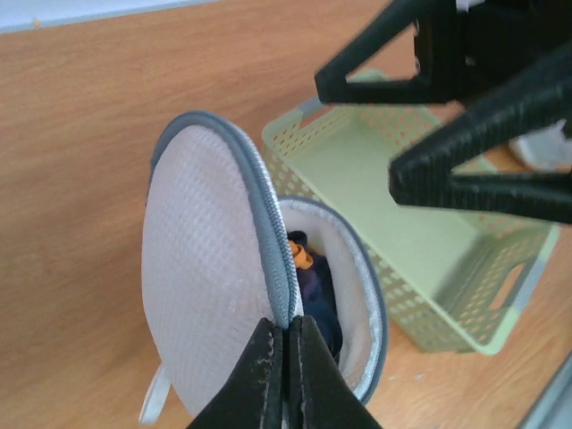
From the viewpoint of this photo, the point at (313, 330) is 8.3 cm away.
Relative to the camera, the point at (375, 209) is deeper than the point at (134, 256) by 9.7 cm.
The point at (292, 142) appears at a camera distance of 41.4 cm.
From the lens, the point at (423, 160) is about 10.4 cm away.
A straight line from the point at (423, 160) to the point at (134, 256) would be 30.9 cm long.
